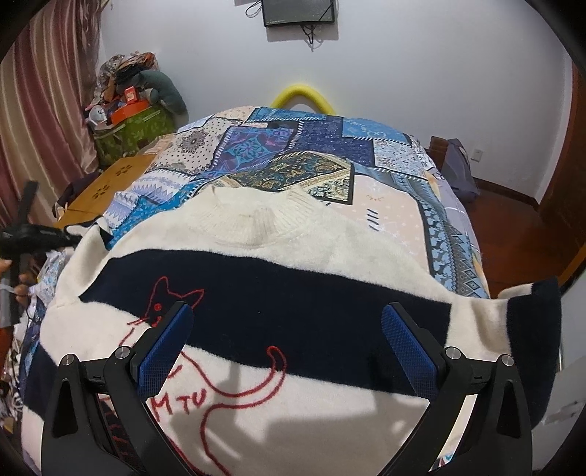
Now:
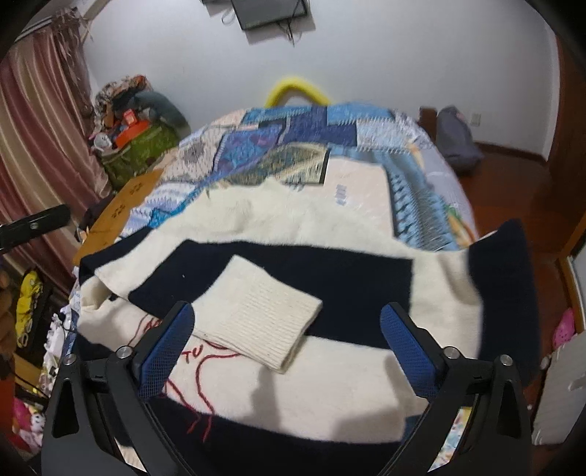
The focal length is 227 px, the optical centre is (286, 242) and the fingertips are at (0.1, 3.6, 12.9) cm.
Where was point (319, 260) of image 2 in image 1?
[354, 293]
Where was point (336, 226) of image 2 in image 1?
[375, 257]
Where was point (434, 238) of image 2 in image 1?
[466, 281]
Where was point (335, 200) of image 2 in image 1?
[368, 224]
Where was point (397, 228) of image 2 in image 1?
[432, 267]
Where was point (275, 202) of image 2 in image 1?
[303, 217]
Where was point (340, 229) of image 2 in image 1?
[379, 261]
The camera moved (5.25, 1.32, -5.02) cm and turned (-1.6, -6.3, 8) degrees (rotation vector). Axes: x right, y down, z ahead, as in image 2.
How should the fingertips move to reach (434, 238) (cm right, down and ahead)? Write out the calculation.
Same point in image 1: (466, 281)
Lens distortion: too large to triangulate
Depth by eye ≈ 21.3 cm
Right of the camera ≈ 16.5 cm
Down from the camera ≈ -0.5 cm
From the fingertips = (right, down, depth) − fingertips = (16.5, -0.5, 21.3) − (0.1, 3.6, 12.9) = (16.4, -4.1, 8.4) cm
Is that point where the fingertips would close? no
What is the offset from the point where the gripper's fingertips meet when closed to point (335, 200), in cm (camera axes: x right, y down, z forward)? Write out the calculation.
Same point in image 1: (368, 224)
Lens distortion: small
Corrected for the turn = (368, 224) rotated by (1.6, 6.3, -8) degrees = (394, 203)
Disparity in x = 394 − 335 = 59 px
Pixels from centre = 394 − 286 = 108 px
Depth = (focal length × move right − pixels from centre × move ahead) ÷ disparity = (227 × 5.25 − 108 × (-5.02)) ÷ 59 = (1191.75 − (-542.16)) ÷ 59 = 1733.91 ÷ 59 = 29.4 cm
Right of the camera ≈ 6.5 cm
Down from the camera ≈ -5.7 cm
From the fingertips = (right, down, depth) − fingertips = (6.5, -5.7, 29.4) − (0.1, 3.6, 12.9) = (6.4, -9.3, 16.5) cm
Is that point where the fingertips would close? no
